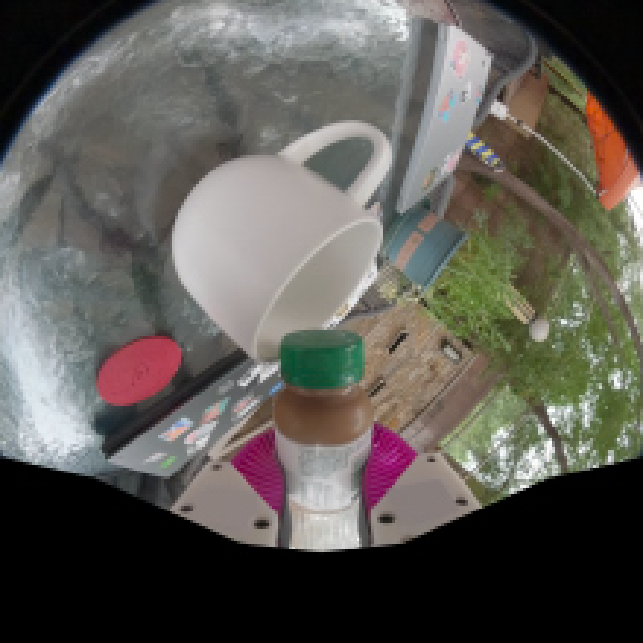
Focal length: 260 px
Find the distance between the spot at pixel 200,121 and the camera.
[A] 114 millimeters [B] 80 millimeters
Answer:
[B]
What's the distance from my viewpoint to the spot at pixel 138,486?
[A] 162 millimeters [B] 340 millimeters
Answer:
[B]
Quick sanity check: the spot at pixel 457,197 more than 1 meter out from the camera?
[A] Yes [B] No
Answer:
[A]
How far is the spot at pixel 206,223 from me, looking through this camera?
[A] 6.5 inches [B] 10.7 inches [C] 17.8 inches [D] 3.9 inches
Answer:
[D]
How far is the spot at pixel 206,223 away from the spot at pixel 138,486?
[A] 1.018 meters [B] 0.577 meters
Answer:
[B]
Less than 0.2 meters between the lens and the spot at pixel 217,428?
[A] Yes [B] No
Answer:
[B]
